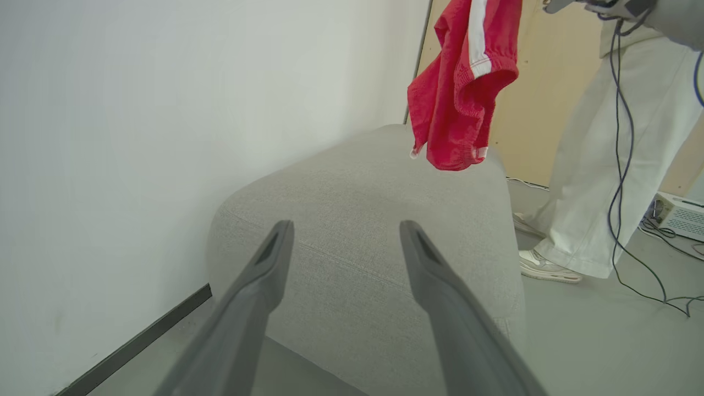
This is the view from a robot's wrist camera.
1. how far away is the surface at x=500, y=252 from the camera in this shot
Around 0.417 m.
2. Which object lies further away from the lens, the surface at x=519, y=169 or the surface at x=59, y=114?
The surface at x=519, y=169.
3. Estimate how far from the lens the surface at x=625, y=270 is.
Around 0.974 m.
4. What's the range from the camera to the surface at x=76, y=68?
Around 0.310 m.
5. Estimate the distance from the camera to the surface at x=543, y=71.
Around 1.481 m.
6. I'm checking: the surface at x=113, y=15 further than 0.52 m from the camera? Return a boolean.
False
